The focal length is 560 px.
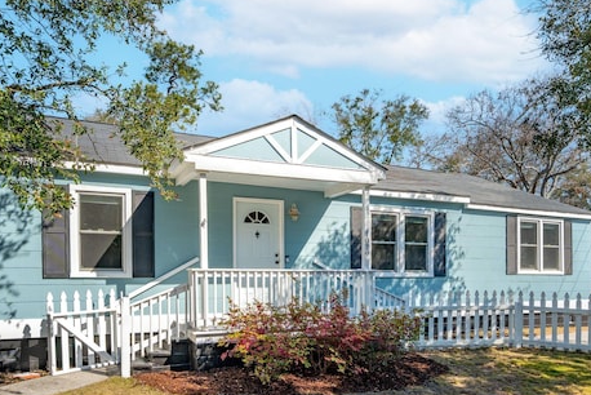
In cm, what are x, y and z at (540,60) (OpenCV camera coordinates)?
(423, -238, 956)

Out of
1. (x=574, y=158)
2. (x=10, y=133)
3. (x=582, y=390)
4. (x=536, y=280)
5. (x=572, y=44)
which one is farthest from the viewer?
(x=574, y=158)

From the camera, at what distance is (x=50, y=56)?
740cm

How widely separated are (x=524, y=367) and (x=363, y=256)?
9.99 ft

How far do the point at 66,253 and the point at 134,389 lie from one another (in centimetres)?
298

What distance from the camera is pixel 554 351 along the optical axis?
9590 millimetres

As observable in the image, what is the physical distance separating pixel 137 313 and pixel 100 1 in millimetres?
4909

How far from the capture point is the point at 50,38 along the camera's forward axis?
24.3 ft

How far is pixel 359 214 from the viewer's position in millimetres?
11767

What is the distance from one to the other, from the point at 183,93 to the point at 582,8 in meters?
6.19

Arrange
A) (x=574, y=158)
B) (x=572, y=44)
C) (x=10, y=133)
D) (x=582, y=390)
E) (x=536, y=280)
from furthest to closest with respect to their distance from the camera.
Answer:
(x=574, y=158), (x=536, y=280), (x=572, y=44), (x=582, y=390), (x=10, y=133)

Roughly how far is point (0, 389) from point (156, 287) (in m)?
2.92

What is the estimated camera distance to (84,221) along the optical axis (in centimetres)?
906

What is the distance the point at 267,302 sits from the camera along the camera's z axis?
8624mm

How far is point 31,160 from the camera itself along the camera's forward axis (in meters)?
6.86

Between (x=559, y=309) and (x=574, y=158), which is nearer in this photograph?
(x=559, y=309)

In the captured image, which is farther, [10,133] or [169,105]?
[169,105]

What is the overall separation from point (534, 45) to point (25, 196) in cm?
813

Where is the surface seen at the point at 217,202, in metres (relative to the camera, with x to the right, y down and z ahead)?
(-1.42, 0.08, 10.15)

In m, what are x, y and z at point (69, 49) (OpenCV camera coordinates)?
(-3.11, -2.03, 7.53)

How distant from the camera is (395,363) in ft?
25.1

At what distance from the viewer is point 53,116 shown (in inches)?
329

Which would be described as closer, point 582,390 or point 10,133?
point 10,133
